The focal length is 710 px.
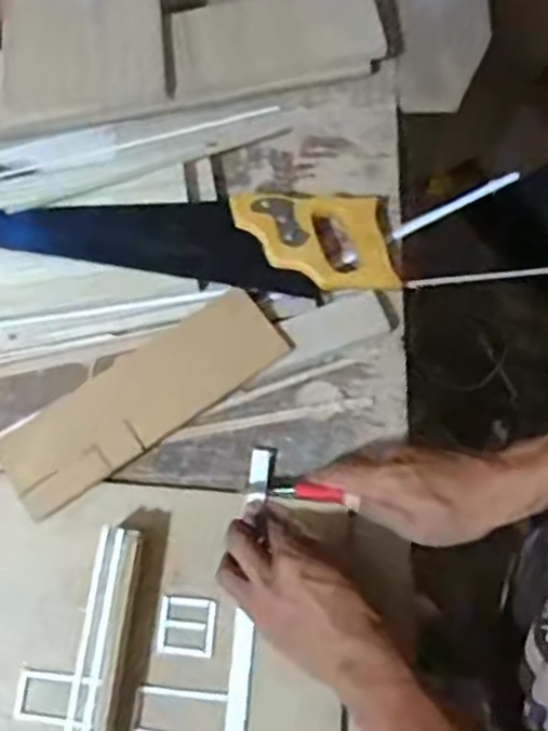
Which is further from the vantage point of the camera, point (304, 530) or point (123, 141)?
point (123, 141)

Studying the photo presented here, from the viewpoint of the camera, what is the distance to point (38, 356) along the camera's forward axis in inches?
25.16

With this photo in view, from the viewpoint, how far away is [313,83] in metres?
0.74

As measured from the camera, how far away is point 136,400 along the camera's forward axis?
0.86 metres

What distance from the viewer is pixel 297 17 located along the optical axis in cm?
75.7

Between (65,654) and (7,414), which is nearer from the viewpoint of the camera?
(65,654)

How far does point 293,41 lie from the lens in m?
0.74

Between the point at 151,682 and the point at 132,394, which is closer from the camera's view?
the point at 151,682

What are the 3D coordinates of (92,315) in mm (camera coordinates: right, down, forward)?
(-168, -46, 639)

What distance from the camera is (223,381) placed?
0.88 m

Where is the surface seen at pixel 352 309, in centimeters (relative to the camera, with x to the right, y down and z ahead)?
(6.8, -5.0, 64.7)

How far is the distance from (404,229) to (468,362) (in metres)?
0.84

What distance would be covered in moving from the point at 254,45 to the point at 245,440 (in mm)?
418

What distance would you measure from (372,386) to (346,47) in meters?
0.36

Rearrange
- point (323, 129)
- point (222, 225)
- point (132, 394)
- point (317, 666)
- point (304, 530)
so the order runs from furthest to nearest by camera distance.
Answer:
1. point (132, 394)
2. point (323, 129)
3. point (222, 225)
4. point (304, 530)
5. point (317, 666)

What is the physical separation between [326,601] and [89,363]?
30.4 cm

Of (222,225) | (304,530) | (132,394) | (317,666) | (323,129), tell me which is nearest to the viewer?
(317,666)

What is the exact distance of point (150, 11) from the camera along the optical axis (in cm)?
71.5

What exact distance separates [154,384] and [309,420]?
0.999 ft

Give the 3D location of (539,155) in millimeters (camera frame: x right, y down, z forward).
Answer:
(580, -465, 1619)

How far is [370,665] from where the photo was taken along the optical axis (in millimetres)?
468

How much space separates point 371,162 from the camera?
2.353 feet

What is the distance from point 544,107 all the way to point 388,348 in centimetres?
122.8
